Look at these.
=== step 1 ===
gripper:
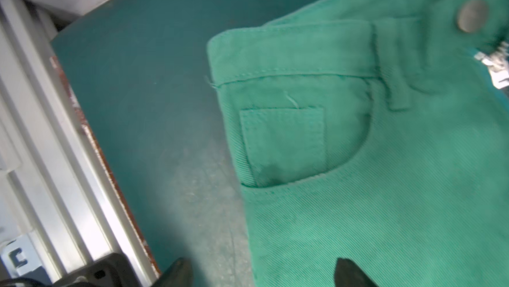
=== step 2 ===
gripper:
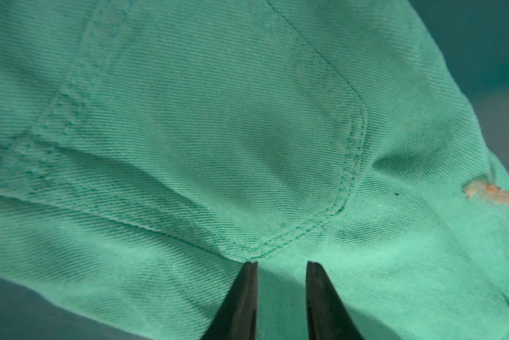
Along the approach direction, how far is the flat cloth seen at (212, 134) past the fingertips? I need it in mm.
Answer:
36 millimeters
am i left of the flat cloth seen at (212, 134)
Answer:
no
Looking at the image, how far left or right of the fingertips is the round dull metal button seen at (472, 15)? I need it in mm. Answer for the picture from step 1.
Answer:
124 millimeters right
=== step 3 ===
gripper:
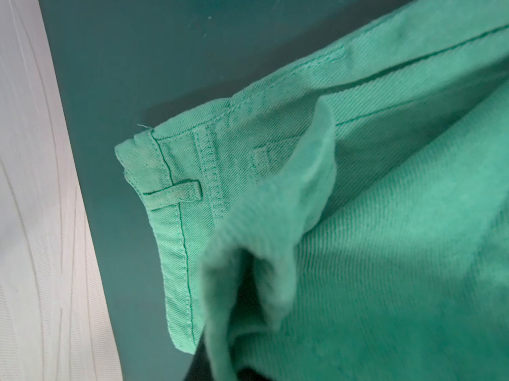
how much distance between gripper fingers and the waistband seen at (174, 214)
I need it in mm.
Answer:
93 millimeters
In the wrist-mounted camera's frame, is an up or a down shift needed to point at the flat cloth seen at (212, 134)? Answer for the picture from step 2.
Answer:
up
